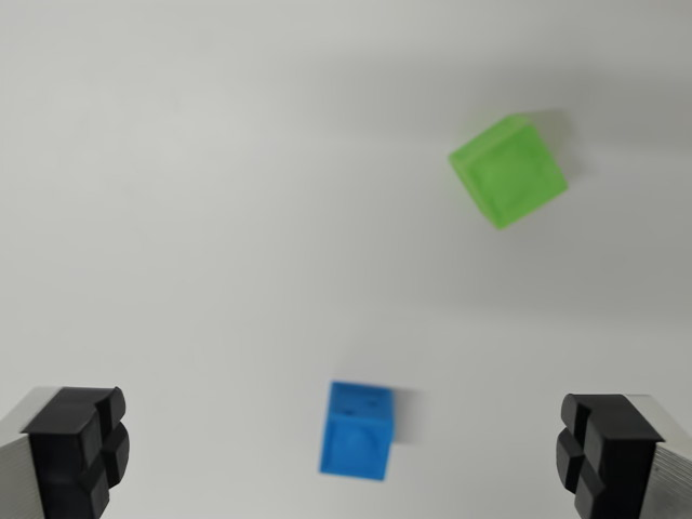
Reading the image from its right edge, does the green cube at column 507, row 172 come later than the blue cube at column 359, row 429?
No
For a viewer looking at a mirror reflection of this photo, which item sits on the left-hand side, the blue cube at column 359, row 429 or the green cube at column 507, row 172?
The green cube
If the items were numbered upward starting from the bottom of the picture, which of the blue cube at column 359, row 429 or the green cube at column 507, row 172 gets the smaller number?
The blue cube
